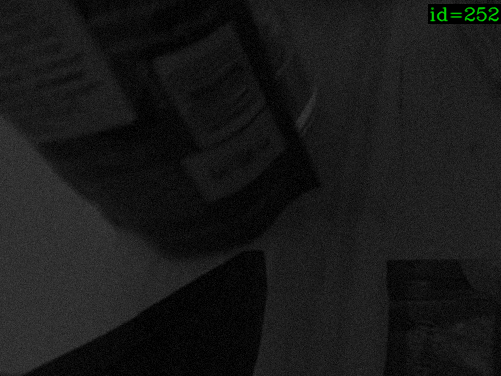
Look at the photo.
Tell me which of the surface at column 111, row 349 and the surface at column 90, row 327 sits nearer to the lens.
surface at column 111, row 349
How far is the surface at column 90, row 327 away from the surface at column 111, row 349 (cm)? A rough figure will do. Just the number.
7
